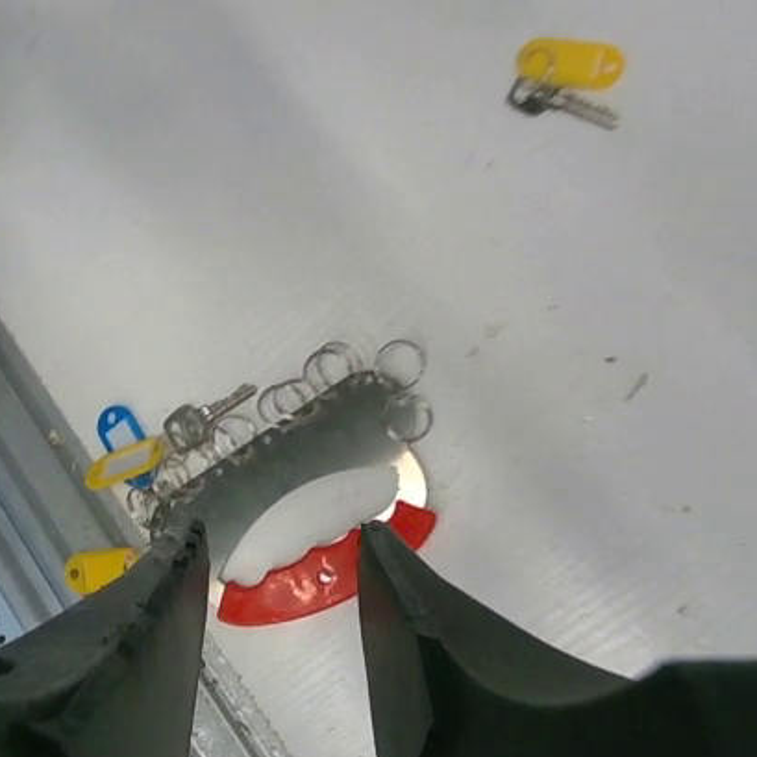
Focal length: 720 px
Q: In this image, is the yellow-capped key at column 548, row 60 narrower than 1 centimetre?
a. No
b. Yes
A: a
Q: What is the distance between the camera and the yellow-capped key at column 548, row 60?
a. 33.7 centimetres
b. 10.4 centimetres
c. 5.8 centimetres
d. 18.7 centimetres
A: a
Q: The yellow-capped key at column 548, row 60 length?
a. 15.6 centimetres
b. 4.8 centimetres
c. 28.0 centimetres
d. 8.6 centimetres
A: b
